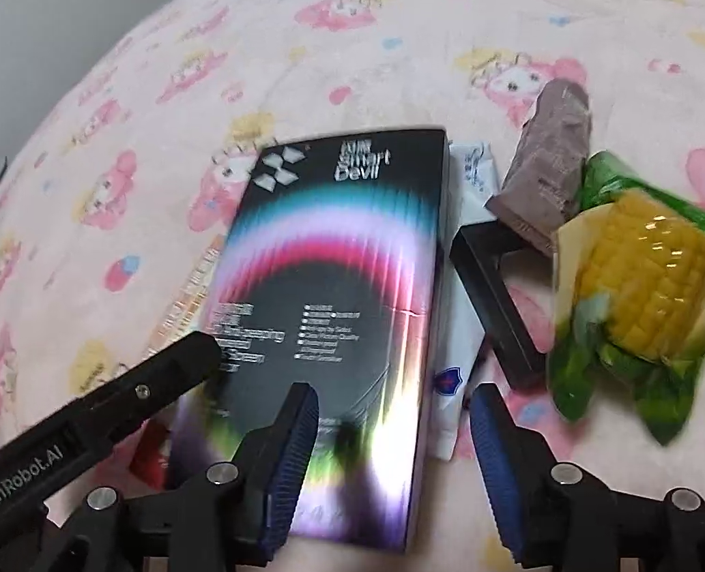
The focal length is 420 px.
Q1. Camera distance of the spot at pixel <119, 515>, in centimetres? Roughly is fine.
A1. 6 cm, roughly.

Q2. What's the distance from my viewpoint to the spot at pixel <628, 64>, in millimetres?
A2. 208 mm, roughly.

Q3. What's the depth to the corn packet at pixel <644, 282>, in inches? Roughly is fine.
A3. Its depth is about 4 in.

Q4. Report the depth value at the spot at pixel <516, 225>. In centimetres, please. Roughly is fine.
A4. Its depth is about 15 cm.

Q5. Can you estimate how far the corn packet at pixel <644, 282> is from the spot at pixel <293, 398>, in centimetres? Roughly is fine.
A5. I'd say 11 cm.

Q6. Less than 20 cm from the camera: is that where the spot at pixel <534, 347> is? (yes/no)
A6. Yes

